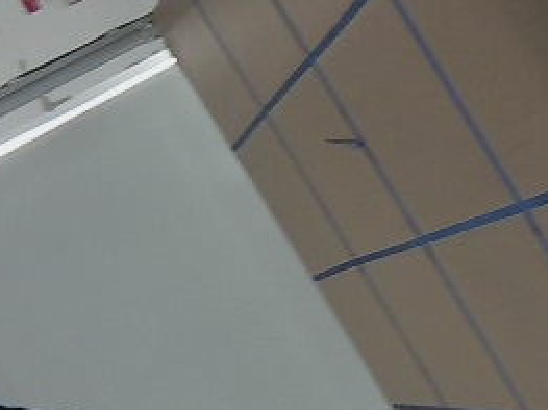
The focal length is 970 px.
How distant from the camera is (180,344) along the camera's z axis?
2701 mm

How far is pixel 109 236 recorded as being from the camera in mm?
2707

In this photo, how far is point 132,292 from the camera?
269.6cm

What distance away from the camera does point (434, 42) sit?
830 millimetres

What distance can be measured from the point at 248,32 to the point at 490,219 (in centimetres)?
43.8

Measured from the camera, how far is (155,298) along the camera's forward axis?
2.71 meters

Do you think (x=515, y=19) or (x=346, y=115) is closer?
(x=515, y=19)

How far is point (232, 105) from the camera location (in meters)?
1.42

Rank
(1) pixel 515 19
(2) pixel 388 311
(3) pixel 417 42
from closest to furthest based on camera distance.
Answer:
(1) pixel 515 19, (3) pixel 417 42, (2) pixel 388 311

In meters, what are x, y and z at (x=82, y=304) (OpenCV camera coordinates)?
(-0.510, 0.269, 2.665)

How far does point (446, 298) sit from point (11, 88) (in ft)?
2.48

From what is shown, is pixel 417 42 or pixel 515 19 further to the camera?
pixel 417 42

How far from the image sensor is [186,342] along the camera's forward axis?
8.881 feet

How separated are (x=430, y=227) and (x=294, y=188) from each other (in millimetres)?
362

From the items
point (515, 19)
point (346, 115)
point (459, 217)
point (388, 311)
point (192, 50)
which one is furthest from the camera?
point (192, 50)

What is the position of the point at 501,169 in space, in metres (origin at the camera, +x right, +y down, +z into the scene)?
(0.201, -0.032, 0.844)

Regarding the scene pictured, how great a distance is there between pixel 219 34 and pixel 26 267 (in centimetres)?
152.2

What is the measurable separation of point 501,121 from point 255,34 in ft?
1.53

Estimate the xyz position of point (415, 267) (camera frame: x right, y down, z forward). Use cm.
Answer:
(16.8, 7.4, 114.1)

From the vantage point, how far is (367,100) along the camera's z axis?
1.01m

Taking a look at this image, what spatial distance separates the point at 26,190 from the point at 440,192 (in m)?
1.90

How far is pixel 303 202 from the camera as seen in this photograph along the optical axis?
1.38 meters

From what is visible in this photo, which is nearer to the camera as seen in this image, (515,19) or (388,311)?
(515,19)
